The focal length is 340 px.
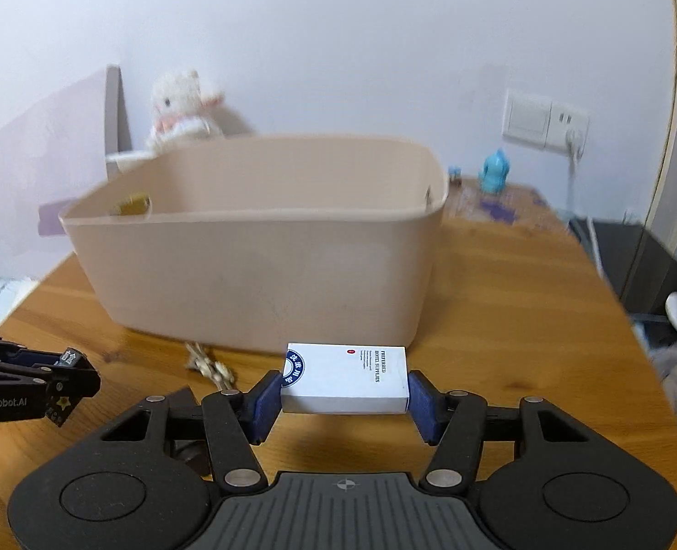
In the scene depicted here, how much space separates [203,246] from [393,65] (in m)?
0.512

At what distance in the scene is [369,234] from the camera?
16.4 centimetres

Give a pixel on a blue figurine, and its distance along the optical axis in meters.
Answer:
[495, 171], 0.512 meters

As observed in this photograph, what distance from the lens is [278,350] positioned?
23.2cm

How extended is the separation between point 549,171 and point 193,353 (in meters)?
0.664

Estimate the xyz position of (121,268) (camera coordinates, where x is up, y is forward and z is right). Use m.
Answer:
(0.007, 0.205, -0.153)

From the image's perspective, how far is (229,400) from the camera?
92 mm

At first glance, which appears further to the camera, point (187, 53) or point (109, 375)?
point (187, 53)

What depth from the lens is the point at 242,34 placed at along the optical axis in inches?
19.87

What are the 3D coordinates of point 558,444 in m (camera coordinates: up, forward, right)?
(-0.037, 0.058, 0.049)

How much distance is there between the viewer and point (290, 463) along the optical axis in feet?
0.570

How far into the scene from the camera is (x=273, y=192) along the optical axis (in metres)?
0.372

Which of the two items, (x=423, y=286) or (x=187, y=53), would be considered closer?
(x=423, y=286)

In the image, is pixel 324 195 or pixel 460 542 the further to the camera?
pixel 324 195

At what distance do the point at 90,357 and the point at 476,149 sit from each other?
0.653 metres

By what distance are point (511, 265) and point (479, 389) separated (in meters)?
0.184

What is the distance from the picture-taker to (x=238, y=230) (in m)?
0.169

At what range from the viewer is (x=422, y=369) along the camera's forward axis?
0.231 metres
